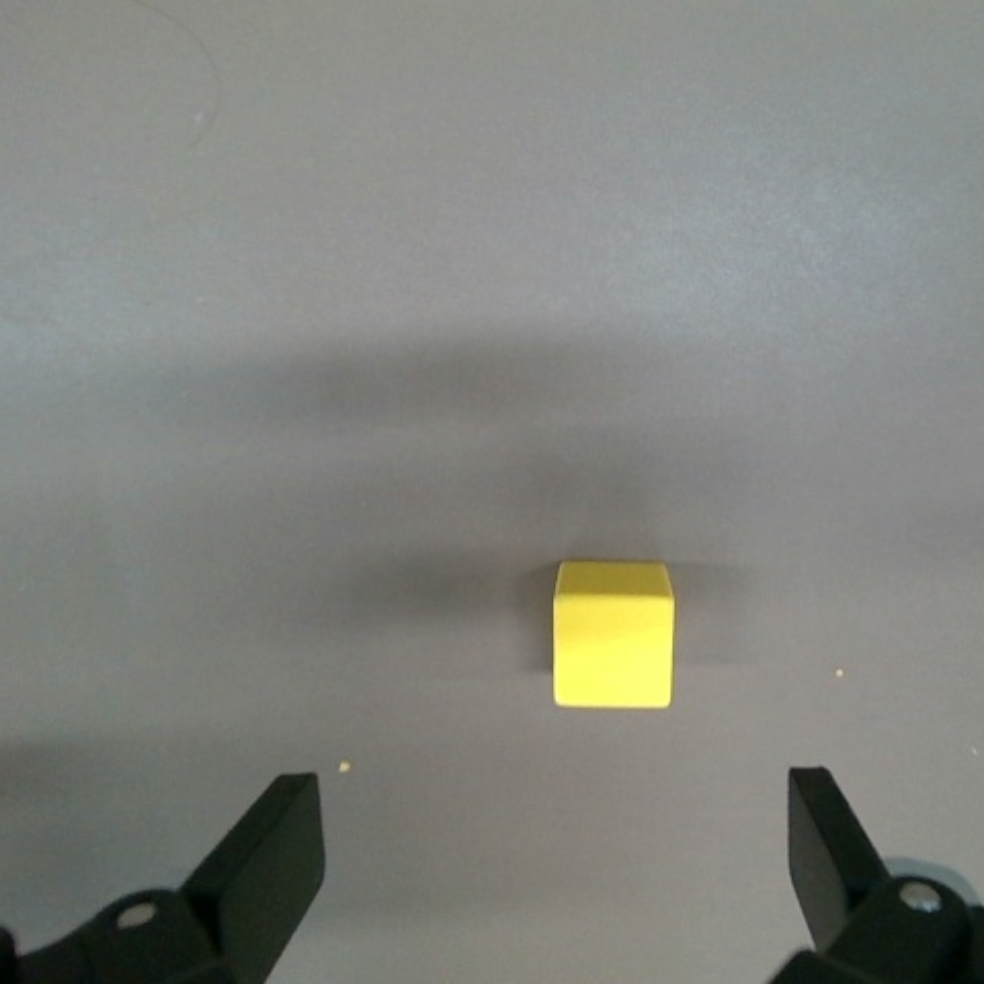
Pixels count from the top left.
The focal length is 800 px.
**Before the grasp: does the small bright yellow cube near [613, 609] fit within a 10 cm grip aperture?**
yes

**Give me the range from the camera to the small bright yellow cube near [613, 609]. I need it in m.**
Maybe 0.326 m.

